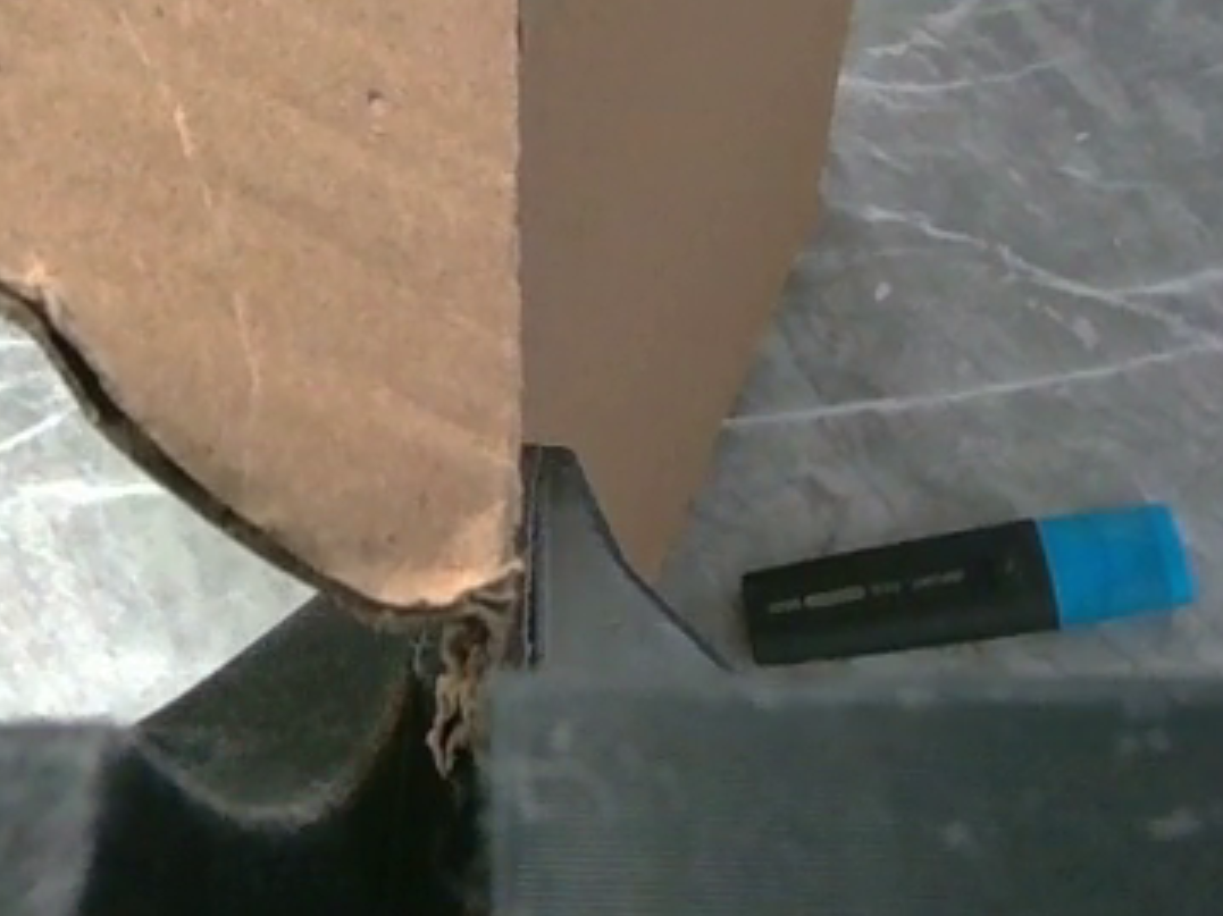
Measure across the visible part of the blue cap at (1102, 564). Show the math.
Physical size ≈ 3.1 cm
Opposite edges: (1051, 573), (1182, 552)
Apparent size = √((1182 − 1051)² + (573 − 552)²) = 133 px
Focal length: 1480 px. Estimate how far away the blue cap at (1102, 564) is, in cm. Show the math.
Depth = focal length × physical size ÷ apparent size = 1480 × 3.1 ÷ 133 = 34.5 cm
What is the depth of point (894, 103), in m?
0.44
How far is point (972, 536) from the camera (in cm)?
36.3
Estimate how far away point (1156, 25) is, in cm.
43.7
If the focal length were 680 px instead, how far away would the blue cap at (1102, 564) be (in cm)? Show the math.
Depth = focal length × physical size ÷ apparent size = 680 × 3.1 ÷ 133 = 15.8 cm
